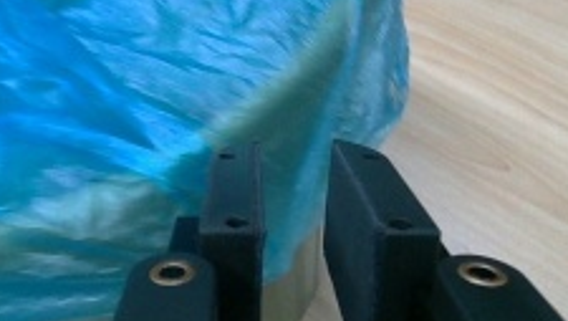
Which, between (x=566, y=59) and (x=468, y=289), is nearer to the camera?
(x=468, y=289)

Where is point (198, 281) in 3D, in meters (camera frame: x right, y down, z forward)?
(-0.011, 0.015, 0.066)

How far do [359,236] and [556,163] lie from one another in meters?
0.29

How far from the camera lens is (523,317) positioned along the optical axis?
0.06 metres

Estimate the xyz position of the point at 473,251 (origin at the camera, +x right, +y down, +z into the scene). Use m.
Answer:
(0.102, 0.049, 0.306)

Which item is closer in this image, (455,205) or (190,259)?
(190,259)

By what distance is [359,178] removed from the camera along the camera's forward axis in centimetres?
9.1

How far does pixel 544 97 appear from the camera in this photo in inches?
14.32

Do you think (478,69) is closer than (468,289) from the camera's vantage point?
No

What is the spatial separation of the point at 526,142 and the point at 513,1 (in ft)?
0.44

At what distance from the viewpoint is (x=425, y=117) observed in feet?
1.20

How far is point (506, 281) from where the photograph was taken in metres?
0.07

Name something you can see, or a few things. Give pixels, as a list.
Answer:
- bin wall (286, 289)

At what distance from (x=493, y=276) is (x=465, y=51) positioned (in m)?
0.35

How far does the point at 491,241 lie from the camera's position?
30.8cm

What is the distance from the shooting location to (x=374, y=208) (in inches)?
3.18

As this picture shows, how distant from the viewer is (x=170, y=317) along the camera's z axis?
60 millimetres

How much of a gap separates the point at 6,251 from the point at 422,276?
94mm
